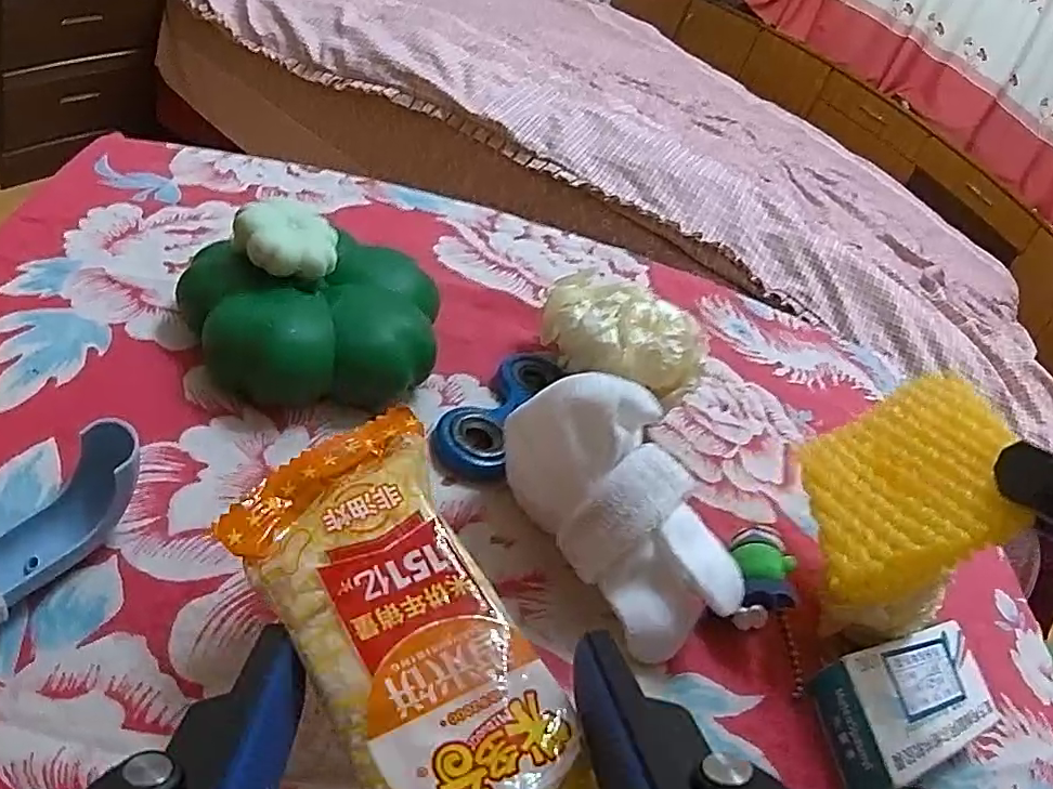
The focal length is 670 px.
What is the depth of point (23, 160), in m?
1.165
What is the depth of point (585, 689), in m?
0.107
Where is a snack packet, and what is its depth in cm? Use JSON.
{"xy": [456, 730], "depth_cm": 10.1}
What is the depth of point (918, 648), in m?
0.193
